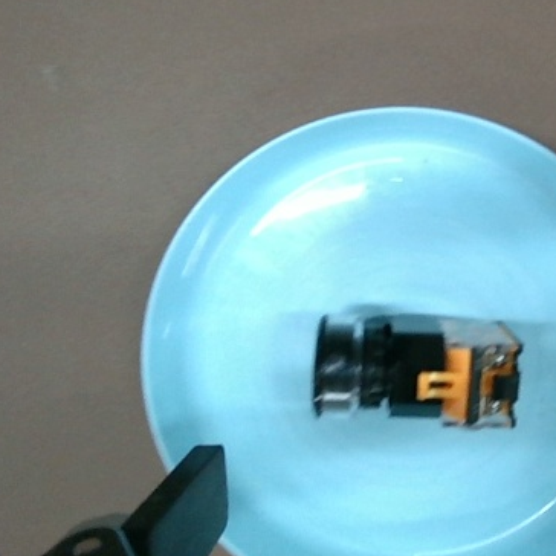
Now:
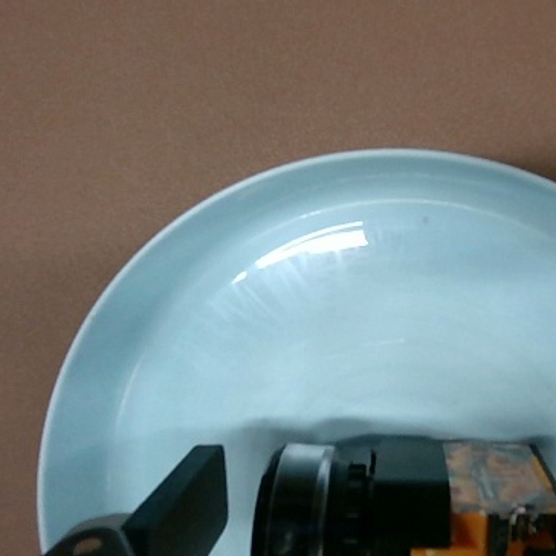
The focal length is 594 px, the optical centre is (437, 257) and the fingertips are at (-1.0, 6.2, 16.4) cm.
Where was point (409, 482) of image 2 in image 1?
[416, 333]
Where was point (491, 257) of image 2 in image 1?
[471, 188]
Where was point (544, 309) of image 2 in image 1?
[511, 227]
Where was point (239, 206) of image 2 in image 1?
[290, 148]
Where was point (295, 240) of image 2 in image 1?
[327, 174]
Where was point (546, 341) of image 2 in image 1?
[510, 248]
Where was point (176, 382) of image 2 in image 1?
[239, 277]
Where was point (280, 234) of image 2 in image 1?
[316, 169]
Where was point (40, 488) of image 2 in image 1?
[147, 353]
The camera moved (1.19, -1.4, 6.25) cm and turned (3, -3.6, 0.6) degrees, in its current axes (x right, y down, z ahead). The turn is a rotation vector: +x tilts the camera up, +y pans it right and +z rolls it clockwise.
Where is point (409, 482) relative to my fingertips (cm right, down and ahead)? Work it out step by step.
Same point in image 1: (416, 333)
Lens distortion: small
With the camera's turn undone = (416, 333) rotated by (-3, 3.6, -0.6) degrees = (454, 365)
Shift in y = 365 - 482 = -117 px
Pixels from centre = 365 - 257 = 108 px
Depth = (focal length * move down - pixels from centre * move ahead) / shift = (594 * (-1.4) - 108 * 6.25) / (-117) = (-831.6 - 675) / (-117) = -1506.6 / (-117) = 12.9 cm
Right of the camera = (x - centre x) * depth / focal length = (409 - 437) * 12.9 / 594 = -0.6 cm
Down from the camera = (y - centre y) * depth / focal length = (482 - 257) * 12.9 / 594 = 4.9 cm
Offset = (right, down, depth) - fingertips = (-0.6, 4.9, 12.9) - (-1.0, 6.2, 16.4) = (0.4, -1.3, -3.5) cm
Between the fingers? maybe
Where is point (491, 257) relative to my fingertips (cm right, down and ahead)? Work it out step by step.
Same point in image 1: (471, 188)
Lens distortion: small
With the camera's turn undone = (471, 188) rotated by (-3, 3.6, -0.6) degrees = (508, 219)
Shift in y = 219 - 257 = -38 px
Pixels from centre = 219 - 257 = -38 px
Depth = (focal length * move down - pixels from centre * move ahead) / shift = (594 * (-1.4) - (-38) * 6.25) / (-38) = (-831.6 - (-237.5)) / (-38) = -594.1 / (-38) = 15.6 cm
Right of the camera = (x - centre x) * depth / focal length = (491 - 437) * 15.6 / 594 = 1.4 cm
Down from the camera = (y - centre y) * depth / focal length = (257 - 257) * 15.6 / 594 = 0.0 cm
Offset = (right, down, depth) - fingertips = (1.4, 0.0, 15.6) - (-1.0, 6.2, 16.4) = (2.4, -6.2, -0.8) cm
Between the fingers? no
